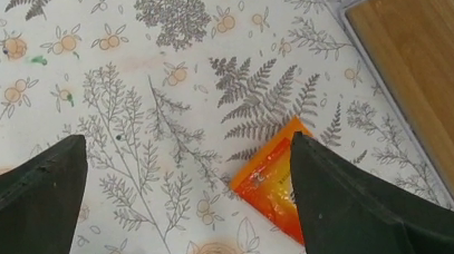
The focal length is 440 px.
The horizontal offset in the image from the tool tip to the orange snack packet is 2.1 inches to the right.
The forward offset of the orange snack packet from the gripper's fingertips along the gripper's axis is 2.8 inches.
